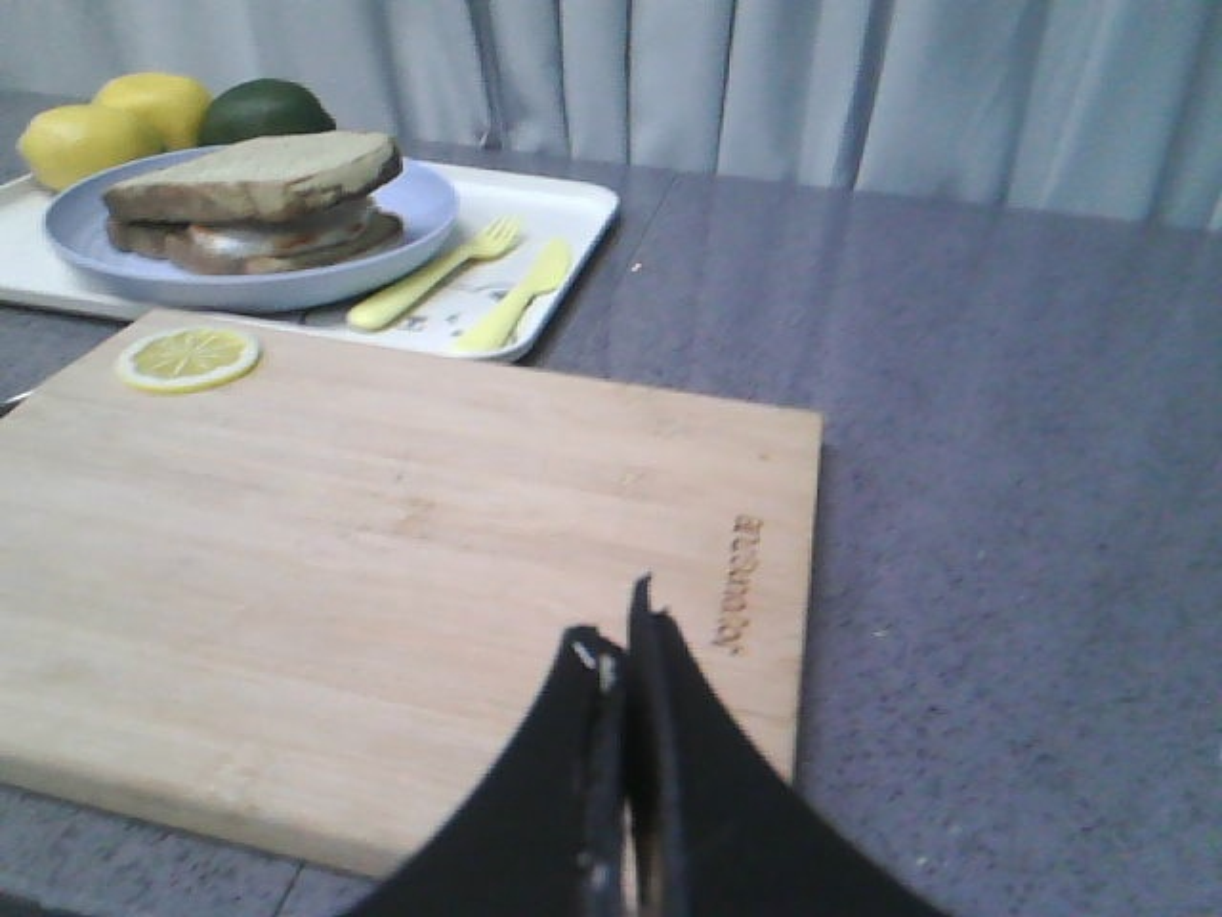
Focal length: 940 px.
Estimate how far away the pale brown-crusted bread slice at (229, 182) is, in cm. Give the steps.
Physical size ≈ 16.4 cm
Opposite edges: (103, 194), (402, 166)
Apparent size = √((402 − 103)² + (194 − 166)²) = 300 px
Depth = focal length × physical size ÷ apparent size = 940 × 16.4 ÷ 300 = 51.4 cm
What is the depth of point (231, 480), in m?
0.356
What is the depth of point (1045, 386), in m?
0.484
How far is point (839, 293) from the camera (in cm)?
57.1
